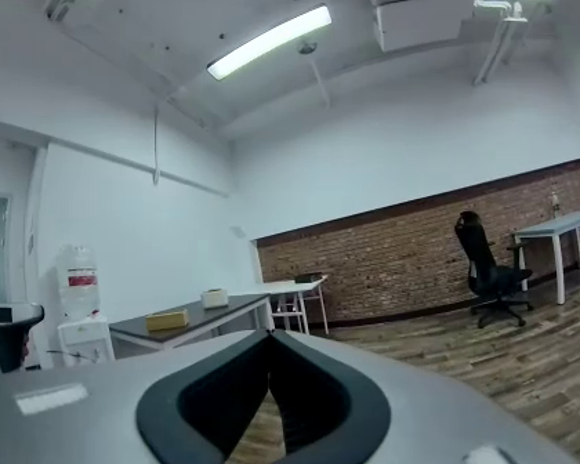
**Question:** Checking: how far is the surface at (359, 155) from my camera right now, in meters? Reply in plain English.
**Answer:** The depth of the surface at (359, 155) is 2.33 meters.

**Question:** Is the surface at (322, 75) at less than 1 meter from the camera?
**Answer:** no

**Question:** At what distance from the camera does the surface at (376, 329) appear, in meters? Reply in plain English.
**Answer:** From where the picture was taken, the surface at (376, 329) is about 2.11 meters away.

